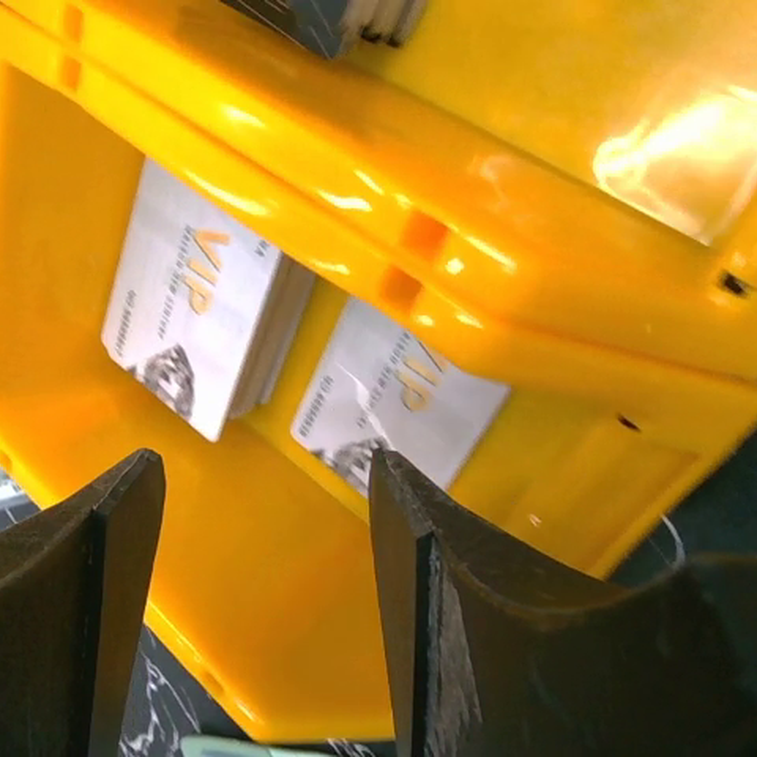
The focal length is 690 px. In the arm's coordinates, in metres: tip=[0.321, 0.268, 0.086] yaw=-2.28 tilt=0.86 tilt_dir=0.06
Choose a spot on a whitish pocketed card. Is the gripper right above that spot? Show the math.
Whitish pocketed card: at (391, 398)
Spot straight below the gripper: (409, 394)
Offset right in the image ≈ -0.006 m
Offset up in the image ≈ -0.002 m
Image right, in the arm's axes = (cos(yaw), sin(yaw)) = (cos(-2.28), sin(-2.28)) = (-0.651, -0.759)
Image up, in the arm's axes = (-sin(yaw), cos(yaw)) = (0.759, -0.651)
Move = offset right · image right + offset up · image up = -0.006 · (-0.651, -0.759) + (-0.002) · (0.759, -0.651) = (0.002, 0.006) m
New position = tip + move = (0.321, 0.268) + (0.002, 0.006) = (0.323, 0.274) m
Length of the move = √(0.002² + 0.006²) = 0.006 m
Lined up (within 0.02 m)? 0.006 < 0.02, so yes
